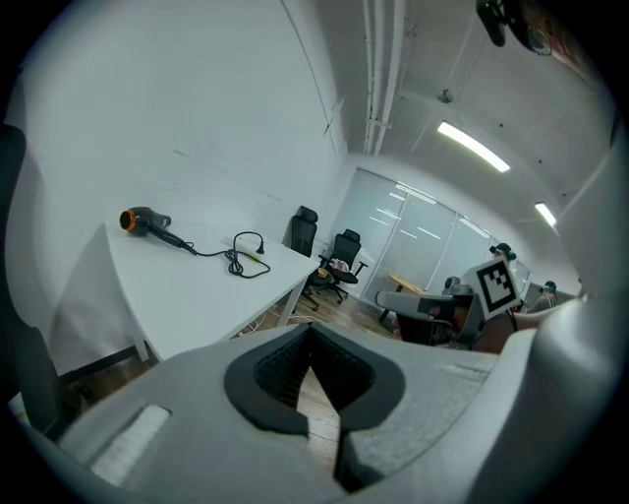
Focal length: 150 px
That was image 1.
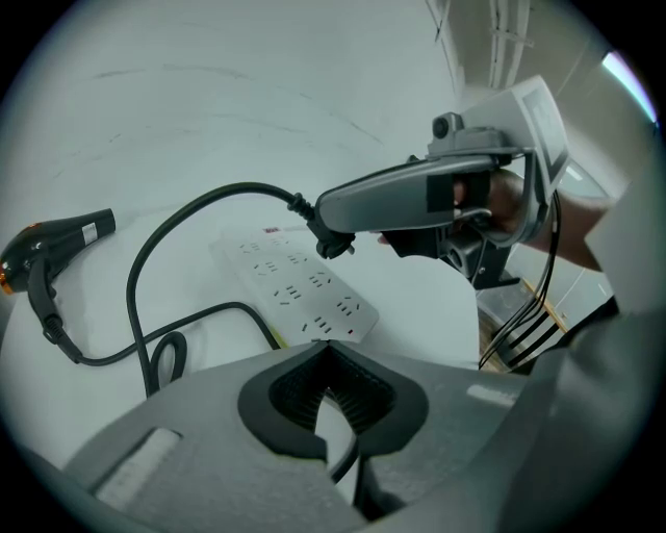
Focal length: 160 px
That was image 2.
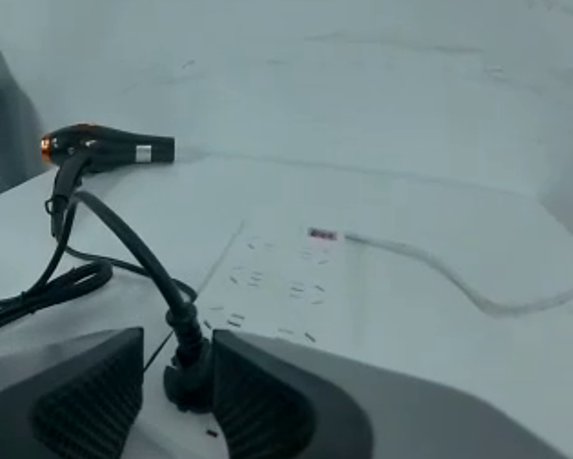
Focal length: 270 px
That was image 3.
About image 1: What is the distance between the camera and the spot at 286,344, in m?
approximately 0.074 m
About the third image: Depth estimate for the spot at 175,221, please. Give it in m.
approximately 0.296 m
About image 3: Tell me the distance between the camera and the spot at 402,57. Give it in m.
approximately 0.379 m
